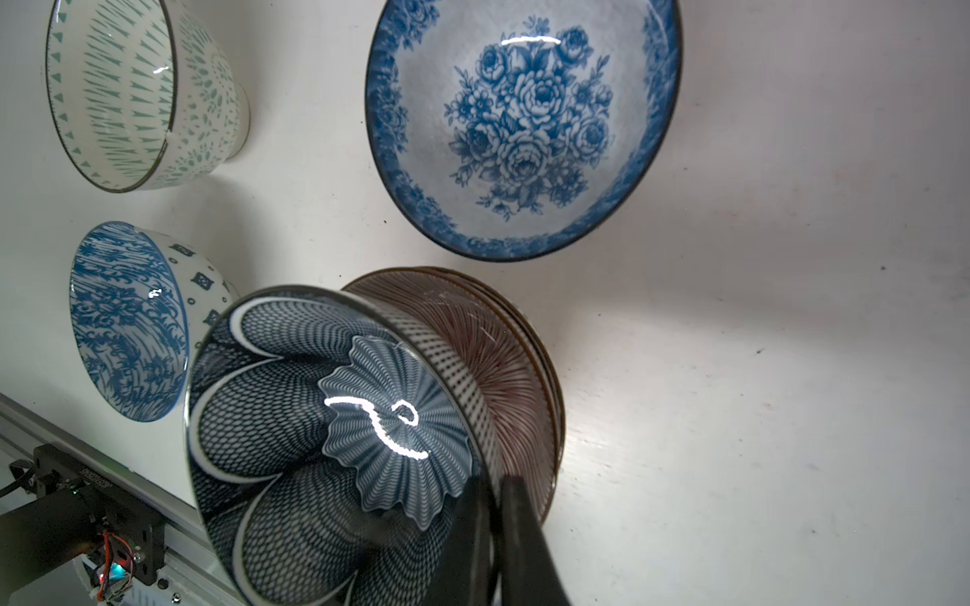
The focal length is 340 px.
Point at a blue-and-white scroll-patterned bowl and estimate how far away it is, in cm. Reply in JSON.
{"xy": [520, 99], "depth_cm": 16.4}
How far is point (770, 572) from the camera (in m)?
0.160
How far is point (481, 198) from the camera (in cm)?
16.5
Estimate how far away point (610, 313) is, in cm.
17.0
